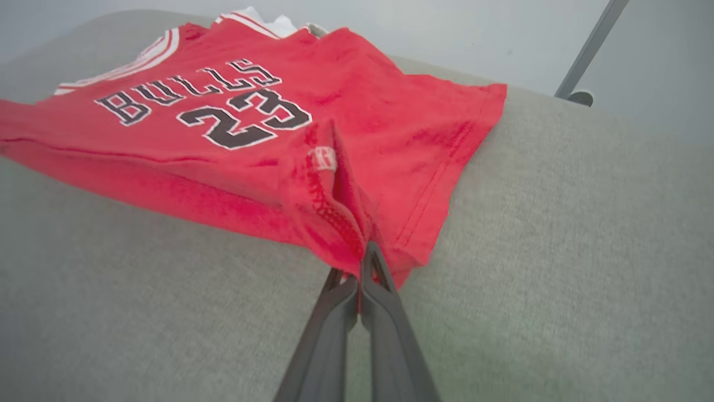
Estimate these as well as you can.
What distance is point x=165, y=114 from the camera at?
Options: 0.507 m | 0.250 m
0.250 m
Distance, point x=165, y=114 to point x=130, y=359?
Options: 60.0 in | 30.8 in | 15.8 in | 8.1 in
8.1 in
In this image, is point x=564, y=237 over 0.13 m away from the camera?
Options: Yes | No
Yes
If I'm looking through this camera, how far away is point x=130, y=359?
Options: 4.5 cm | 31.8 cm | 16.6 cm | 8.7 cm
16.6 cm
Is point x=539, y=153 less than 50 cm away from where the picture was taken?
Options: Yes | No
Yes
